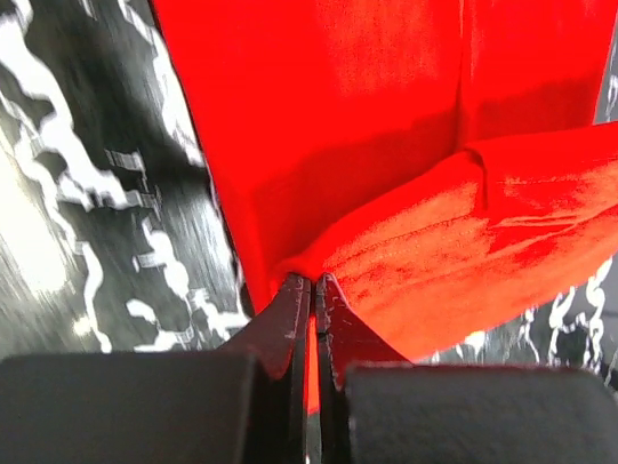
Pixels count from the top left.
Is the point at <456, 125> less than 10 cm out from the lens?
no
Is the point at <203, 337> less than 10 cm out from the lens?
no
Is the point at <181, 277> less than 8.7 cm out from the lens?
no
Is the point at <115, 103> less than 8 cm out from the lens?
no
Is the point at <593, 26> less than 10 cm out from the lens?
no
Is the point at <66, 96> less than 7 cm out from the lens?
no
